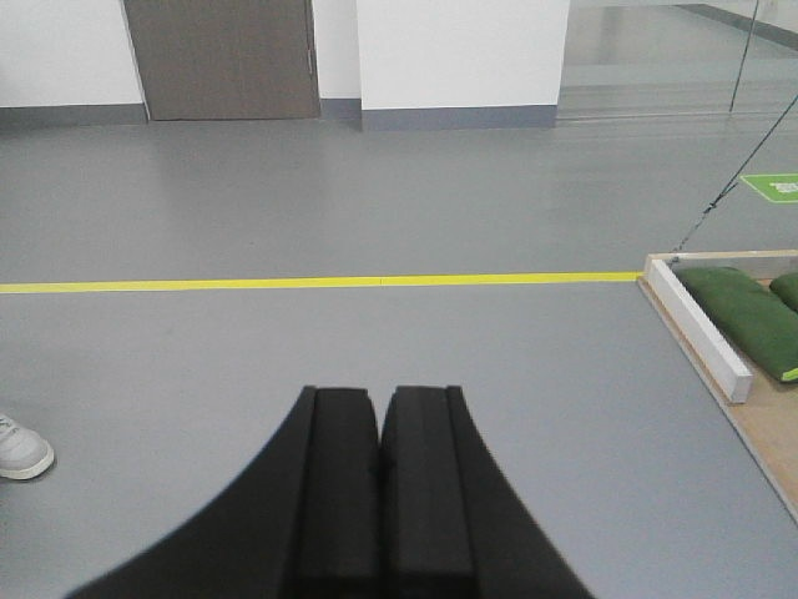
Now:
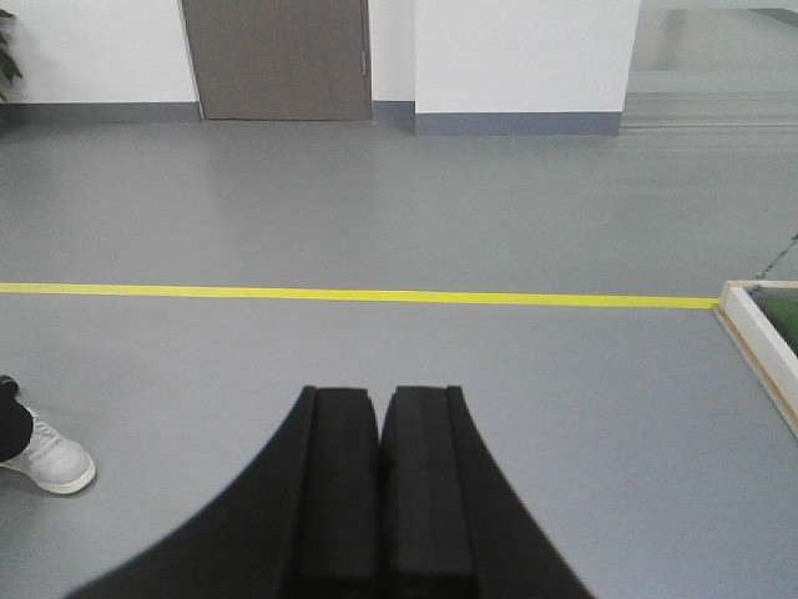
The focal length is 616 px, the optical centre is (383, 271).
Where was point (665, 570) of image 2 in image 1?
[591, 512]
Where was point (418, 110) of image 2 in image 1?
[364, 107]
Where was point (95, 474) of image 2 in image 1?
[53, 461]
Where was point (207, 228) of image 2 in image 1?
[157, 226]
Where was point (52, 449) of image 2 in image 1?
[10, 438]
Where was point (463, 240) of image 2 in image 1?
[408, 228]
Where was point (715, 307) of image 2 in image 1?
[639, 279]
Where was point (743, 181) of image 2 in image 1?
[669, 166]
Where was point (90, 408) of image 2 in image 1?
[45, 400]
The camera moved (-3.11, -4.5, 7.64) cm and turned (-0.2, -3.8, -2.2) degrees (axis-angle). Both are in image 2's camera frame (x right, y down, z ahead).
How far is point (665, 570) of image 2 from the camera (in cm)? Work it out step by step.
Same point in image 1: (591, 512)
Lens distortion: small
Corrected for the turn = (591, 512) rotated by (0.2, 3.8, 2.2) degrees = (628, 524)
Disparity in y = 524 − 570 = -46 px
Pixels from centre = 524 − 271 = 253 px
Depth = (focal length × move down − pixels from centre × move ahead) ÷ disparity = (616 × (-4.5) − 253 × 7.64) ÷ (-46) = (-2772 − 1932.92) ÷ (-46) = -4704.92 ÷ (-46) = 102.3 cm
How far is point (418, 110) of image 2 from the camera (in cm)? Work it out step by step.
Same point in image 1: (364, 107)
Lens distortion: small
Corrected for the turn = (364, 107) rotated by (0.2, 3.8, 2.2) degrees = (411, 105)
Disparity in x = 411 − 418 = -7 px, too small to triangulate
Estimated depth ≈ 289.1 cm
